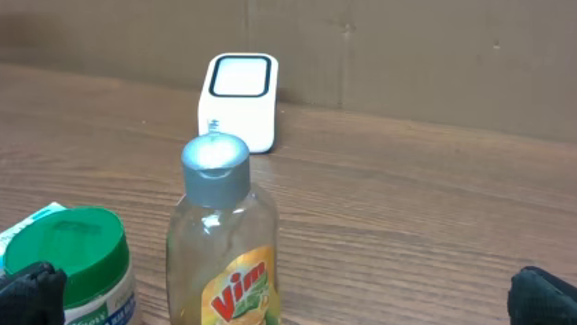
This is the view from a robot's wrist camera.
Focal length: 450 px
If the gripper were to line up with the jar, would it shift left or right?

Left.

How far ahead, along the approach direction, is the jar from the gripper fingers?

5.4 inches.

